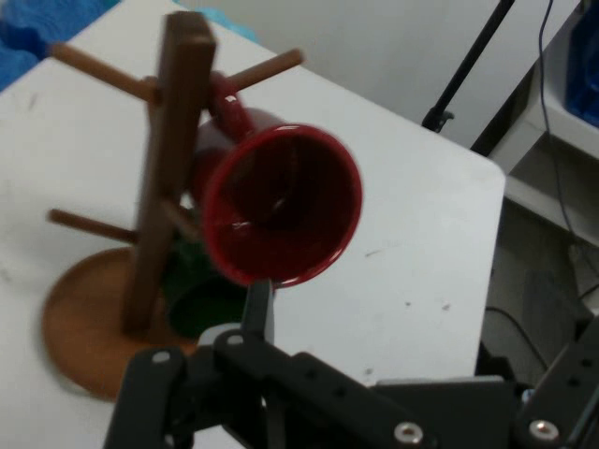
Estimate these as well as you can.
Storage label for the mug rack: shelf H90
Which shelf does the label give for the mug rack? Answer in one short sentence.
The label gives shelf H90 for the mug rack.
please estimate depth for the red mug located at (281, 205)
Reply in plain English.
About 0.373 m.
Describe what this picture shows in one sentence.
A black robotic gripper is close to a wooden rack holding mugs on a table.
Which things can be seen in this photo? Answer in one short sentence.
There is a wooden mug rack, a red mug, a green mug, a white table and a black gripper.
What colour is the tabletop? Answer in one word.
White
